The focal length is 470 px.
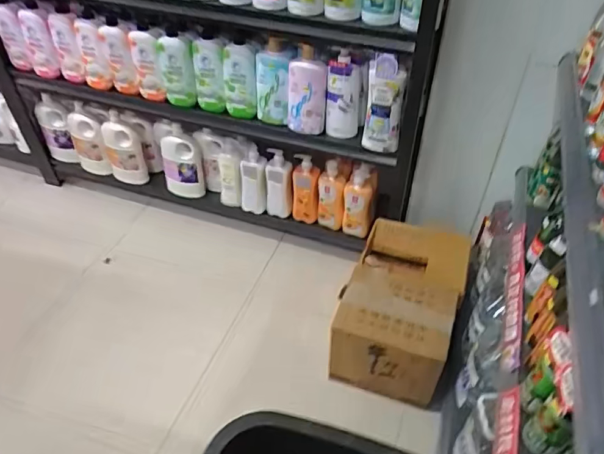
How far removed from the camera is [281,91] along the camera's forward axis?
1326mm

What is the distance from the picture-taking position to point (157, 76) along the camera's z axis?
1.403m

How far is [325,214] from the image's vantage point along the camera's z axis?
5.143 feet

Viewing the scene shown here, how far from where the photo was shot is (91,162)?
1738 mm

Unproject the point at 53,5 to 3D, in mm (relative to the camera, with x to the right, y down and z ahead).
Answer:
(-692, -618, 1380)

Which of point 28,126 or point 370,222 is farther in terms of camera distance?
point 28,126

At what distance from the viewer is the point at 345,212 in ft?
5.017

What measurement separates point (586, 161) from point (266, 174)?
98.0 cm

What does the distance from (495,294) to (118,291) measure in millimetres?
1750

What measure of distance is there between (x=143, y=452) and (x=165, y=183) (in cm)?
87.2

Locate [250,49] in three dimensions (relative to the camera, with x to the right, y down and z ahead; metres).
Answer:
(-0.136, -0.474, 1.281)

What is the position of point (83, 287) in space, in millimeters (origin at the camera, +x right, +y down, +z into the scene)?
(-1004, 280, 2218)

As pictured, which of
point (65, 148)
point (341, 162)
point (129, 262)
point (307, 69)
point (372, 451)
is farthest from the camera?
point (129, 262)

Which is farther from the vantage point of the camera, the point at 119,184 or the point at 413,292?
the point at 119,184

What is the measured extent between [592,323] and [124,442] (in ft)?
3.802

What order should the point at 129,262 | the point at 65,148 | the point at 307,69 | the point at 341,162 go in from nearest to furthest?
1. the point at 307,69
2. the point at 341,162
3. the point at 65,148
4. the point at 129,262

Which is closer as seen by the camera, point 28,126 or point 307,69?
point 307,69

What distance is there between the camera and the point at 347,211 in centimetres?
152.4

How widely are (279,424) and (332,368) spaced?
0.775 m

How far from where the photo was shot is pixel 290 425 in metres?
0.548

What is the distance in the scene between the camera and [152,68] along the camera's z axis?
1393 millimetres

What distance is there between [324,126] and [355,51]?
0.225m

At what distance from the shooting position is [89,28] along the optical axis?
1364 mm
